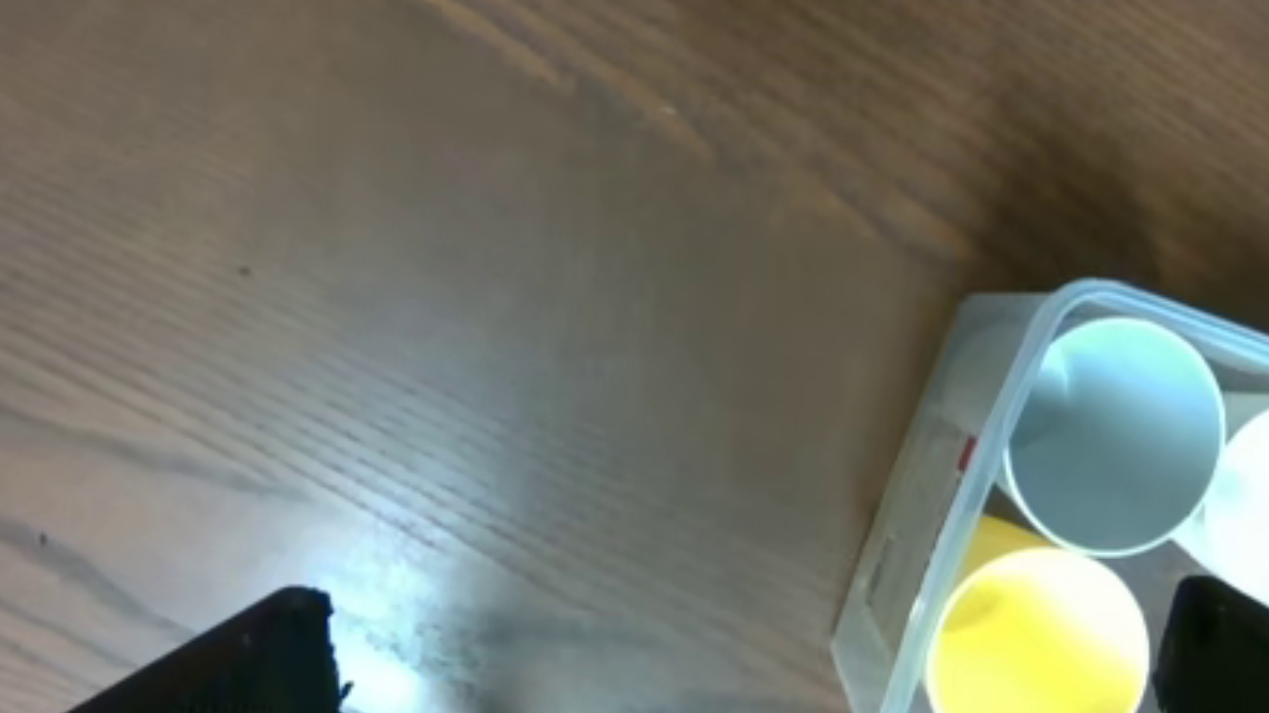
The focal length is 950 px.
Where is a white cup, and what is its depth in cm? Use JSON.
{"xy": [1115, 445], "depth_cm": 35.3}
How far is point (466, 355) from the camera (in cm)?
36.1
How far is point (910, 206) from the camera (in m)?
0.381
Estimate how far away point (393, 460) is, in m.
0.360
